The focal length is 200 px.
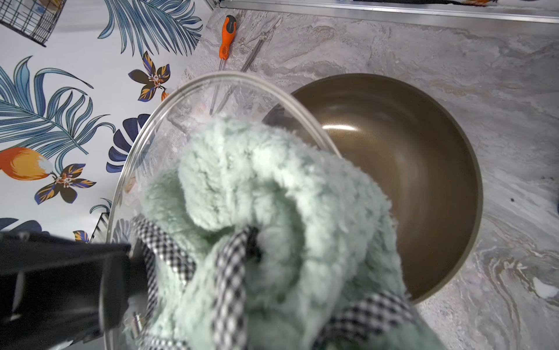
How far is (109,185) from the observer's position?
1.990 ft

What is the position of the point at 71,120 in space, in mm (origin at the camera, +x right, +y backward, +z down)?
(-494, -483, -116)

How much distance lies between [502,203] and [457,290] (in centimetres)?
12.6

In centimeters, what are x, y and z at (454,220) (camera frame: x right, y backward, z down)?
(22.0, -23.4, 5.5)

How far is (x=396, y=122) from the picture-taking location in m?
0.289

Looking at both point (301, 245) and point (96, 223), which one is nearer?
point (301, 245)

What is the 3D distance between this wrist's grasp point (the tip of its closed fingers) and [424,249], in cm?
25.5

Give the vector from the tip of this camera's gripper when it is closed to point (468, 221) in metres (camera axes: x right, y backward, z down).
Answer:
(0.223, -0.125, 0.003)

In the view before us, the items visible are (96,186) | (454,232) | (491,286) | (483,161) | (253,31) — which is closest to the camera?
(454,232)

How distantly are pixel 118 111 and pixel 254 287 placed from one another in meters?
0.678

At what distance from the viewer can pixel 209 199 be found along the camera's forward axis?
0.080 m

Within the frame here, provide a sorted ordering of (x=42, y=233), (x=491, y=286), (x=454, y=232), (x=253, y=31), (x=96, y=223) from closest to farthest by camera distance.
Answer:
1. (x=42, y=233)
2. (x=454, y=232)
3. (x=491, y=286)
4. (x=253, y=31)
5. (x=96, y=223)

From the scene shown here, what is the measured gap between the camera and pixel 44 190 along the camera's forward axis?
49.5cm

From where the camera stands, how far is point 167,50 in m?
0.591

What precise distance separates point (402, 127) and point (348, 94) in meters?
0.092

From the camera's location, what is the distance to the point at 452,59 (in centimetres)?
32.3

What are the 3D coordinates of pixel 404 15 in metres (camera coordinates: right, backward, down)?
(0.254, -0.370, -0.275)

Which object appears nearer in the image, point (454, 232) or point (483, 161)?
point (454, 232)

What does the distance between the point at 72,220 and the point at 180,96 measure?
0.670 meters

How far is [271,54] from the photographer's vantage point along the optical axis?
47.5cm

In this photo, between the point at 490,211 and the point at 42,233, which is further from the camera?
the point at 490,211

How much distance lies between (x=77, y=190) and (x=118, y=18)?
1.447ft

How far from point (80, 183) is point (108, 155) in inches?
3.86

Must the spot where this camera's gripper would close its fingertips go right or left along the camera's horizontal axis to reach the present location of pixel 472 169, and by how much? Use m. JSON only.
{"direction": "right", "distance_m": 0.231}

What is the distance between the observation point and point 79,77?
1.528ft

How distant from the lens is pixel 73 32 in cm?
43.1

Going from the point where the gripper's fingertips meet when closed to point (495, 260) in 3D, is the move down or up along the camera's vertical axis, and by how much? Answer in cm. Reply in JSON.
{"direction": "down", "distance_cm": 5.8}
